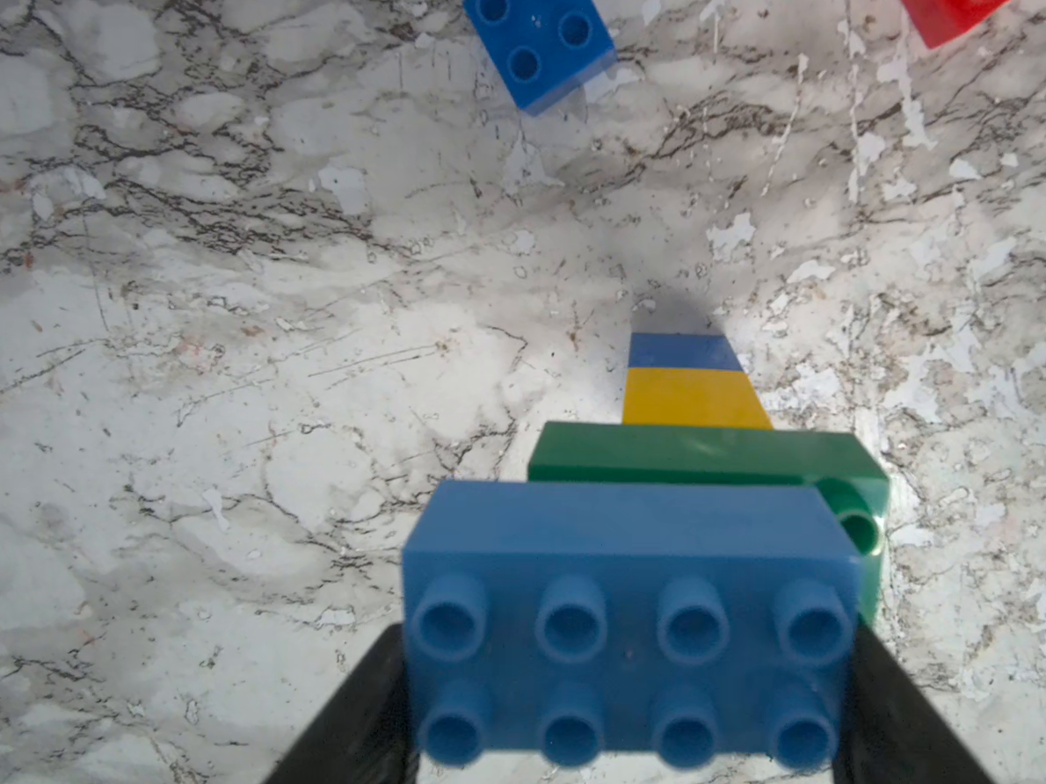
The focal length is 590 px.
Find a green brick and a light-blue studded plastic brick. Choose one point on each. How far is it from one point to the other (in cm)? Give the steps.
Green brick: pixel (860, 476), depth ~ 9.9 cm
Light-blue studded plastic brick: pixel (625, 616), depth ~ 7.1 cm
Offset in the image plane ~ 4.1 cm
Depth offset = 9.9 - 7.1 = 2.8 cm
Total distance = sqrt(offset in the image plane**2 + depth offset**2) = sqrt(4.1**2 + 2.8**2) = 5.0 cm
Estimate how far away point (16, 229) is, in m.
0.20
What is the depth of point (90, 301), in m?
0.21
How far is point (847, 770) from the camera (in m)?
0.07
